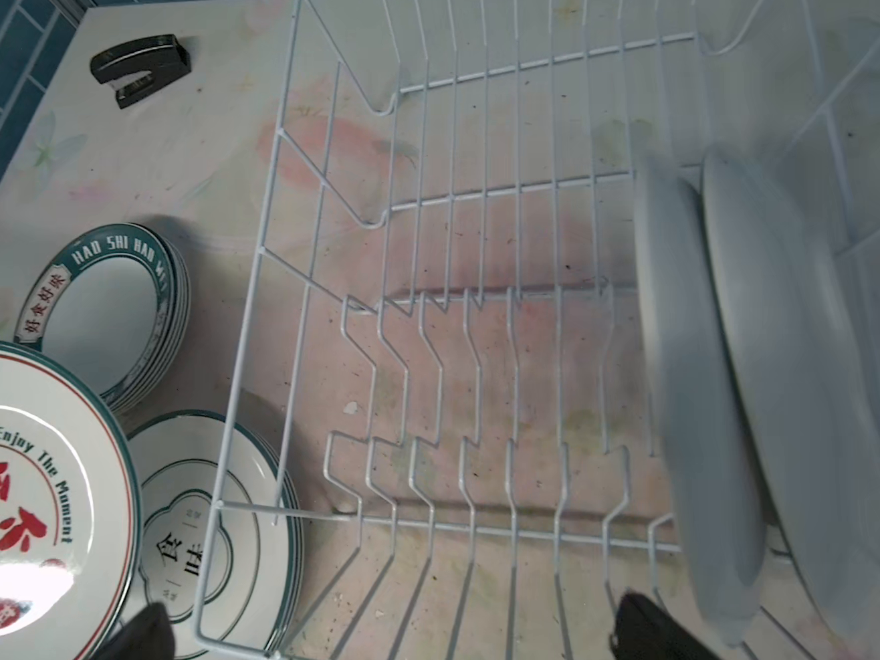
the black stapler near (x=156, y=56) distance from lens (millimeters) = 509
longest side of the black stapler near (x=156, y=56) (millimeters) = 98
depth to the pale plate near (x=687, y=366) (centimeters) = 13.7
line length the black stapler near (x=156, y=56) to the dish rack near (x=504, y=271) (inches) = 18.3
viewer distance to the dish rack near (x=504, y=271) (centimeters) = 34.9
